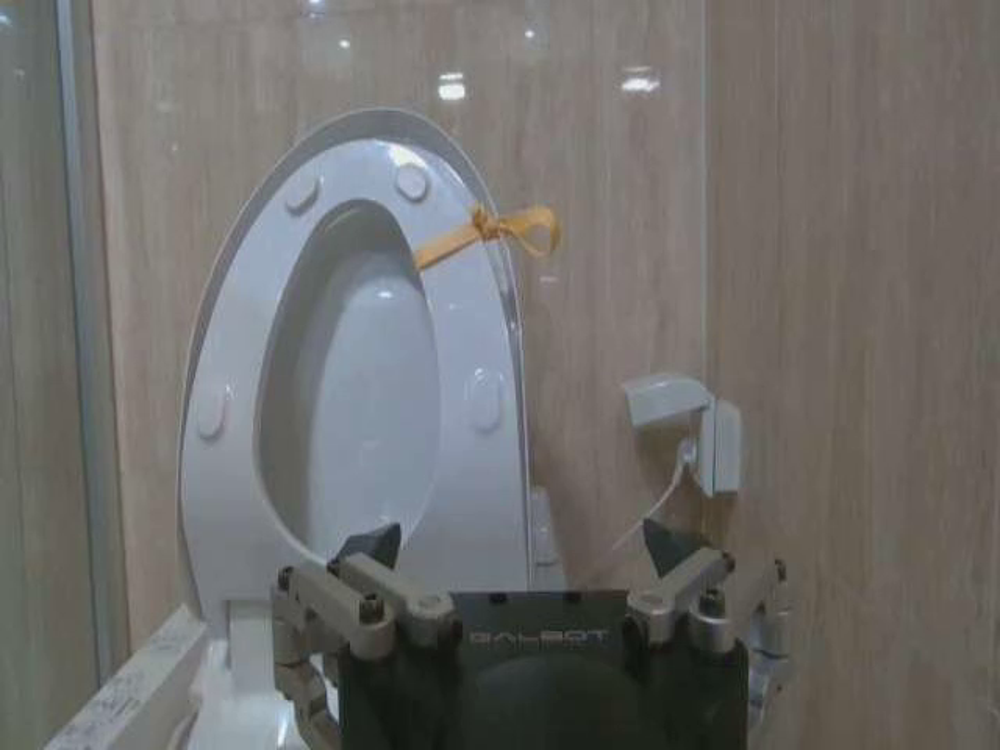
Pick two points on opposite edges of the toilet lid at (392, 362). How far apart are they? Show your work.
Real size ≈ 37.3 cm
Edges: (187, 374), (520, 355)
Size in the image = √((520 − 187)² + (374 − 355)²) = 334 px
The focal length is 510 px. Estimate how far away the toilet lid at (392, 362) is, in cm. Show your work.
Depth = focal length × real size / size in the image = 510 × 37.3 / 334 = 57.0 cm
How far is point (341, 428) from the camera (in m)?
0.603
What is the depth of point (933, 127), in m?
0.341
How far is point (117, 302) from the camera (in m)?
0.875
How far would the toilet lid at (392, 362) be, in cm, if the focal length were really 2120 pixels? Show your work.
Depth = focal length × real size / size in the image = 2120 × 37.3 / 334 = 236.8 cm
